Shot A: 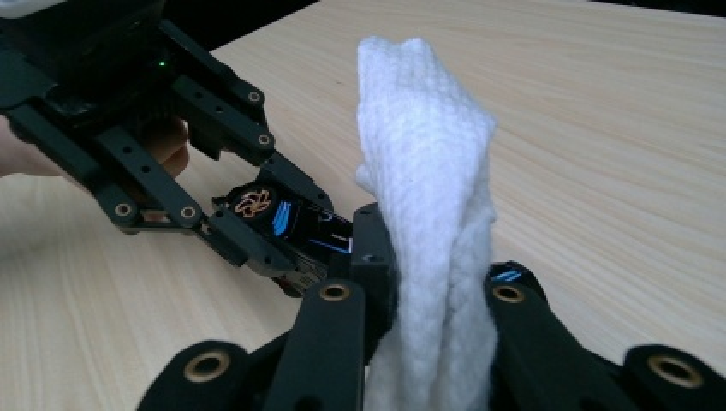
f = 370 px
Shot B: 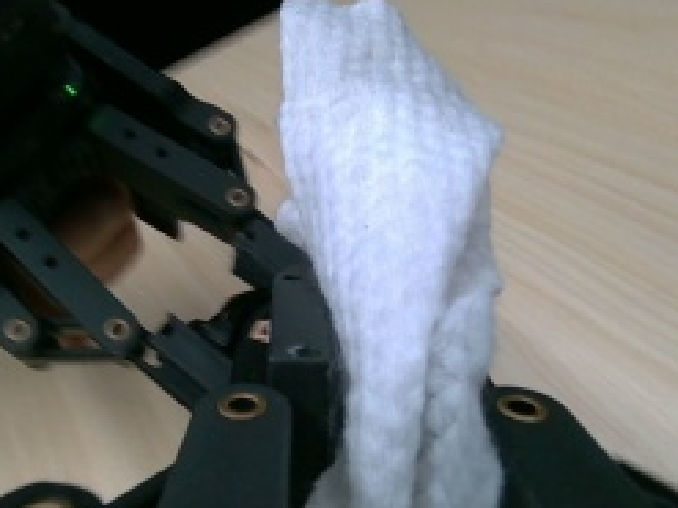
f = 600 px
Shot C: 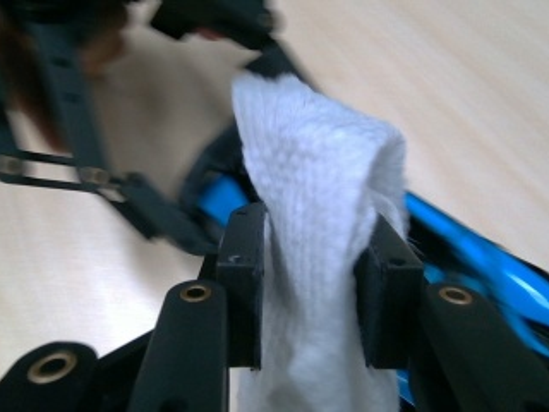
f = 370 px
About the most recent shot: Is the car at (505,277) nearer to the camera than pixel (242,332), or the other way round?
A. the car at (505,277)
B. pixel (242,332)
B
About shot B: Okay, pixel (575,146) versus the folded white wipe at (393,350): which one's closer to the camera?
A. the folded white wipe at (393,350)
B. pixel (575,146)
A
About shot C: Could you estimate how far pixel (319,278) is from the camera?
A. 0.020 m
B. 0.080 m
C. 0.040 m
B
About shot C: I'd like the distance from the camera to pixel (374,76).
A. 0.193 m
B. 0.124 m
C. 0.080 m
A
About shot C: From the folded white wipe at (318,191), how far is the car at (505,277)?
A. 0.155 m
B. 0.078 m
B
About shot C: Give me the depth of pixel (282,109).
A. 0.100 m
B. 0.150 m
A
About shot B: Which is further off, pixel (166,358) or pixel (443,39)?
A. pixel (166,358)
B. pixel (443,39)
B
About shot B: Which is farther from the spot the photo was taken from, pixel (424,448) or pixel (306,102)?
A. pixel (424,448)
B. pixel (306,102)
B
